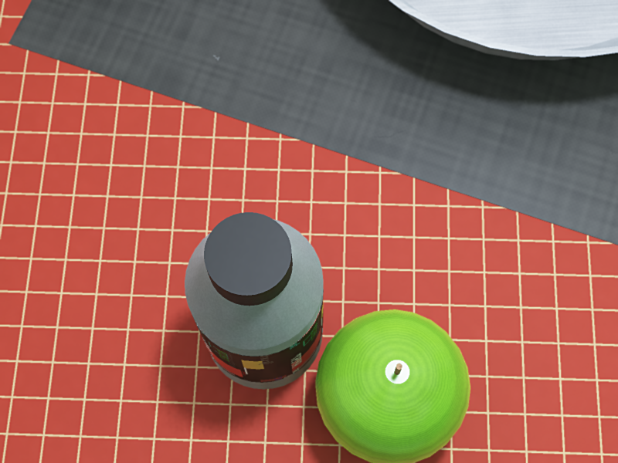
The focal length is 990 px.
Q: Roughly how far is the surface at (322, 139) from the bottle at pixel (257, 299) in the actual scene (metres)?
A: ~0.150 m
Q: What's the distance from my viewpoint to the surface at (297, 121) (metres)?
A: The depth is 0.475 m.
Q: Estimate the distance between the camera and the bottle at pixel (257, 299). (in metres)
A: Approximately 0.339 m.
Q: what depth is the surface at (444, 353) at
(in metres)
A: 0.384 m from the camera.
